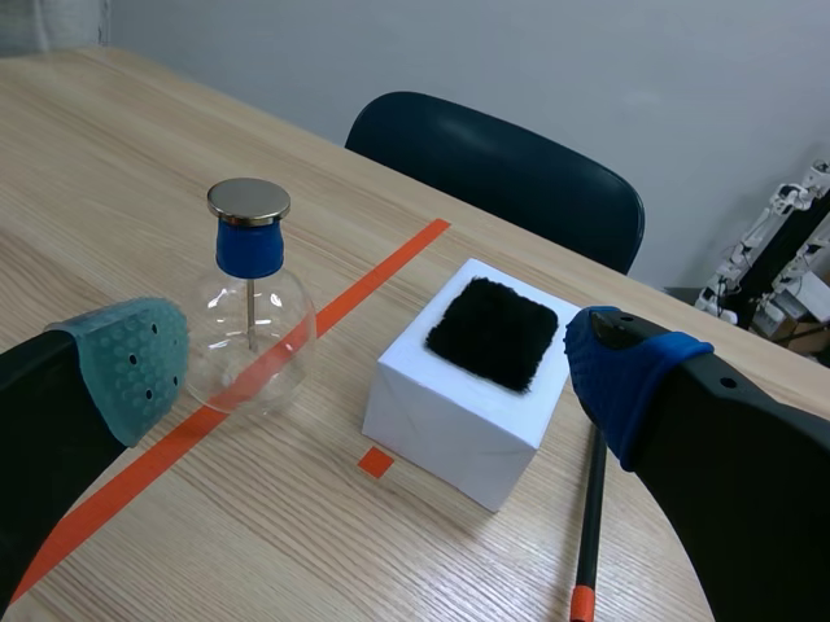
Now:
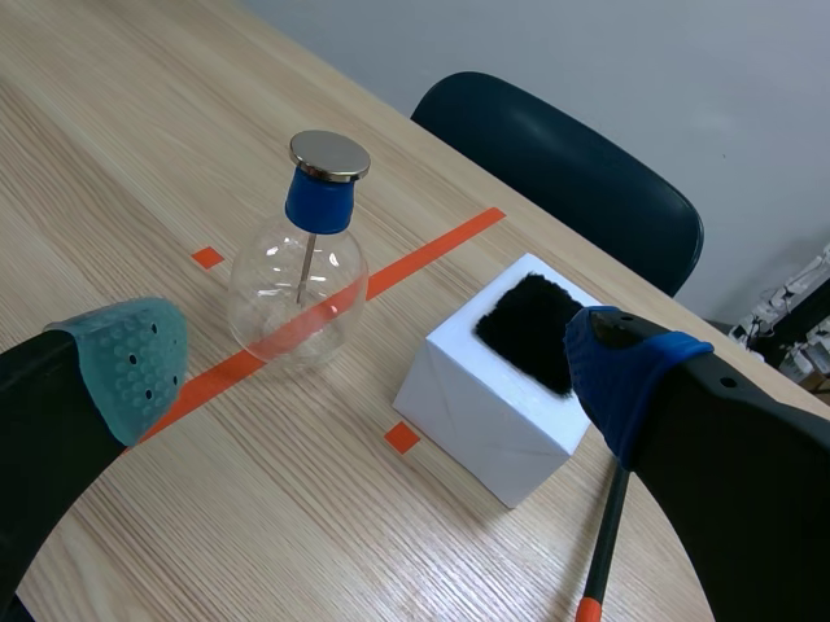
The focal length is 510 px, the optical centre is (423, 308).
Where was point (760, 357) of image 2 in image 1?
[732, 315]
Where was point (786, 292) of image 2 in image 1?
[744, 247]
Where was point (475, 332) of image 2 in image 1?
[426, 345]
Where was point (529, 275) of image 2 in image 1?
[473, 280]
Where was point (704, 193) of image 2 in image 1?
[648, 167]
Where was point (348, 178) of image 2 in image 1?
[270, 219]
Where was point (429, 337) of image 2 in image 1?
[381, 359]
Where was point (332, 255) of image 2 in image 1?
[273, 296]
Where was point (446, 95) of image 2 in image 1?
[376, 118]
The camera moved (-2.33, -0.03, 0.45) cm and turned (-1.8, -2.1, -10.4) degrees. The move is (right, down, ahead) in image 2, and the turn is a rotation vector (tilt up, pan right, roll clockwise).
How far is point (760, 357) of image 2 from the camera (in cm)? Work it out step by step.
Match in image 1: (732, 315)
Lens distortion: small
With the camera's turn undone = (732, 315) rotated by (1.8, 2.1, 10.4) degrees = (752, 358)
Parallax in x = 752 - 760 = -8 px, too small to triangulate
Depth by eye: about 161.5 cm
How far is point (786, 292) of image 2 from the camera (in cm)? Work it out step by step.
Match in image 1: (744, 247)
Lens distortion: small
With the camera's turn undone = (744, 247) rotated by (1.8, 2.1, 10.4) degrees = (779, 291)
Parallax in x = 779 - 786 = -7 px, too small to triangulate
Depth by eye: about 151.7 cm
